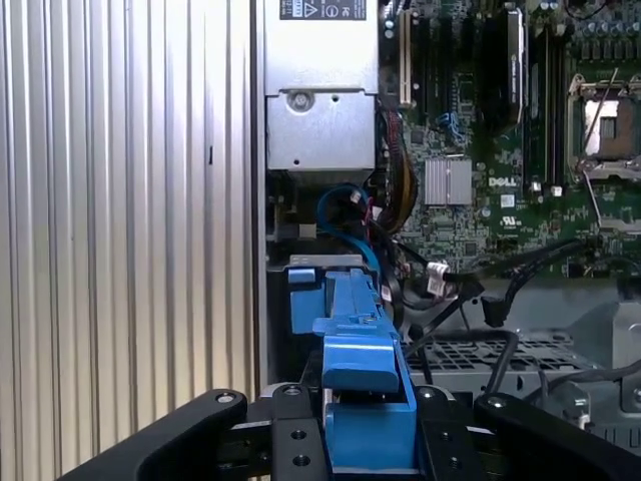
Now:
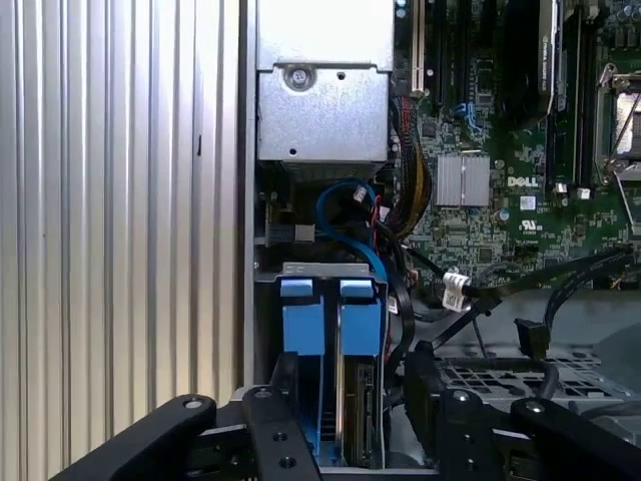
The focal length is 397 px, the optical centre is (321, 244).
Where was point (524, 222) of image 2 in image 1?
[504, 218]
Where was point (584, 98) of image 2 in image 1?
[555, 106]
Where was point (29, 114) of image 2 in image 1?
[58, 131]
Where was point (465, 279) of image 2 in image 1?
[445, 267]
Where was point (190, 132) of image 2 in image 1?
[202, 145]
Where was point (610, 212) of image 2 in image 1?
[582, 208]
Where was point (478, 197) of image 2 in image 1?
[462, 197]
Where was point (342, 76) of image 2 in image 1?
[336, 99]
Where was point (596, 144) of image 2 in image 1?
[567, 147]
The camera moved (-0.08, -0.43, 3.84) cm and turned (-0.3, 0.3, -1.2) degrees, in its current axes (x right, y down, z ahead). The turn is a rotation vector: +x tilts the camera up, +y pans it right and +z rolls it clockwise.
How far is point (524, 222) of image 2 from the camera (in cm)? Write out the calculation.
In image 1: (504, 218)
Lens distortion: small
Corrected for the turn = (504, 218) rotated by (0.3, -0.3, 1.2) degrees = (502, 220)
Disparity in x = 502 − 524 = -22 px
Pixels from centre = 502 − 321 = 181 px
Depth = (focal length × move right − pixels from centre × move ahead) / disparity = (397 × (-0.08) − 181 × 3.84) / (-22) = (-31.76 − 695.04) / (-22) = -726.8 / (-22) = 33.0 cm
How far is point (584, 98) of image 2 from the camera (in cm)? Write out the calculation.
In image 1: (555, 106)
Lens distortion: small
Corrected for the turn = (555, 106) rotated by (0.3, -0.3, 1.2) degrees = (555, 109)
Disparity in x = 555 − 584 = -29 px
Pixels from centre = 555 − 321 = 234 px
Depth = (focal length × move right − pixels from centre × move ahead) / disparity = (397 × (-0.08) − 234 × 3.84) / (-29) = (-31.76 − 898.56) / (-29) = -930.32 / (-29) = 32.1 cm
